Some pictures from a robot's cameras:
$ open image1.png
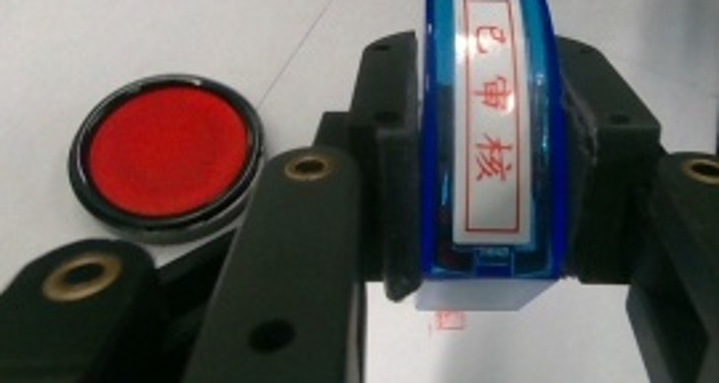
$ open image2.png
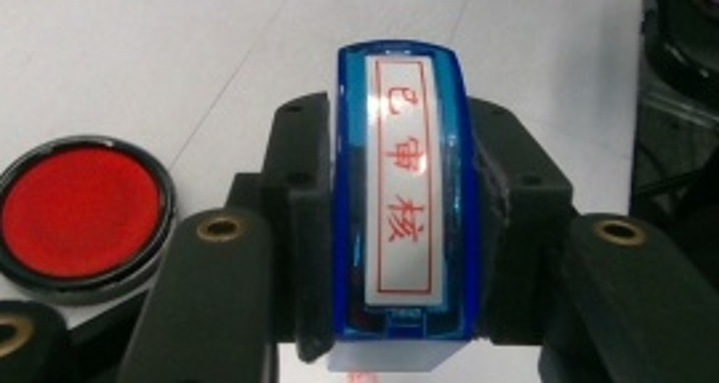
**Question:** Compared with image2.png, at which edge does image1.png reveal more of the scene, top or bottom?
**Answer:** bottom

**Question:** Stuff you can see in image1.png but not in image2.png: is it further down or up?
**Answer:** down

